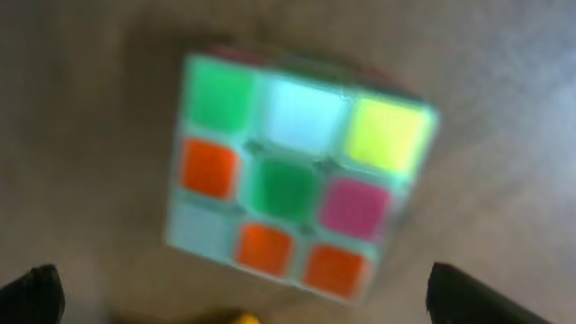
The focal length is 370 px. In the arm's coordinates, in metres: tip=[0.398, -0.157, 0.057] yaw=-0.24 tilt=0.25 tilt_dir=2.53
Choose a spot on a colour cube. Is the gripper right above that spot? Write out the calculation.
Colour cube: at (303, 144)
Going straight down, the gripper lands at: (241, 268)
Gap right in the picture ~ 0.014 m
Gap up in the picture ~ 0.038 m
Picture right, in the arm's axes = (cos(yaw), sin(yaw)) = (cos(-0.24), sin(-0.24)) = (0.971, -0.238)
Picture up, in the arm's axes = (-sin(yaw), cos(yaw)) = (0.238, 0.971)
Move = gap right * picture right + gap up * picture up = 0.014 * (0.971, -0.238) + 0.038 * (0.238, 0.971) = (0.023, 0.034) m
Target = tip + move = (0.398, -0.157) + (0.023, 0.034) = (0.421, -0.123) m
Length of the move = sqrt(0.023**2 + 0.034**2) = 0.041 m
Lined up (within 0.02 m)? 0.041 >= 0.02, so no
